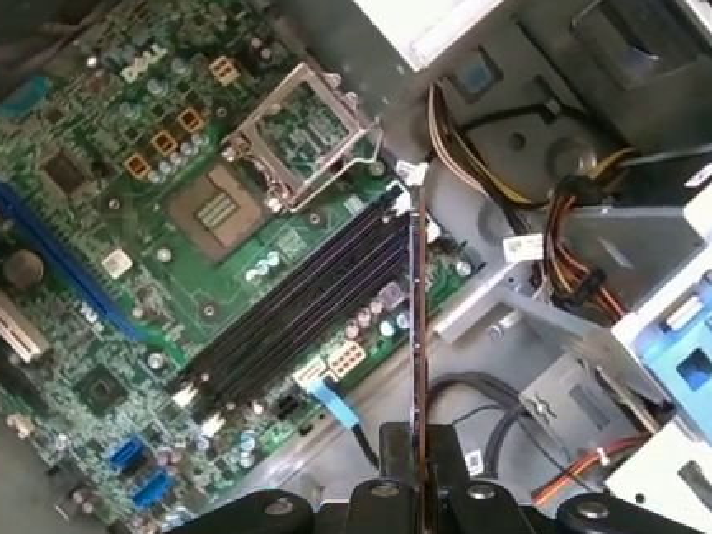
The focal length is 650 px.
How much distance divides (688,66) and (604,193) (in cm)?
7.5

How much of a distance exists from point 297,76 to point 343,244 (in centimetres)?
9.0

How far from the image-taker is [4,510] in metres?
0.313

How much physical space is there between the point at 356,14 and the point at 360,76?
0.238 ft

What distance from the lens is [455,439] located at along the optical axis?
0.155 m

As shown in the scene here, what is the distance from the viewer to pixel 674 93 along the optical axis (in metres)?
0.256

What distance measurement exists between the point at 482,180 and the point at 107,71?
20.8 cm

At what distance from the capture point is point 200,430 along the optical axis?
359 millimetres

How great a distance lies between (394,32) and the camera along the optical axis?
0.207 meters

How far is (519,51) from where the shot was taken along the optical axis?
0.360m

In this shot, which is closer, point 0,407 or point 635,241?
point 635,241

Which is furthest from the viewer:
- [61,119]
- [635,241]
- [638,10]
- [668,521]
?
[61,119]

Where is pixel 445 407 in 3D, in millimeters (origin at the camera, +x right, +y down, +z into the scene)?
(52, 81, 378)

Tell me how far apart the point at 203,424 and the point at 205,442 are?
0.060 ft

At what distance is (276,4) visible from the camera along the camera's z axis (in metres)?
0.337

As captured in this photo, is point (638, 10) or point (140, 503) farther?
point (140, 503)

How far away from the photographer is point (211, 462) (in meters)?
0.361

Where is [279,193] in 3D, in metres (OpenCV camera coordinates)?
(-0.041, -0.039, 0.348)

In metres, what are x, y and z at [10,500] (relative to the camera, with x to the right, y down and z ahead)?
(-0.167, 0.113, 0.321)

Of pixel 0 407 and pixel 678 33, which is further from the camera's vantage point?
pixel 0 407

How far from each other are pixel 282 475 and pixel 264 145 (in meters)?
0.185

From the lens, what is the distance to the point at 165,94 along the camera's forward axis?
13.55 inches

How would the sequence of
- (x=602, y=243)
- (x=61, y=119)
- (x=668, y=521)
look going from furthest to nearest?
(x=61, y=119)
(x=602, y=243)
(x=668, y=521)
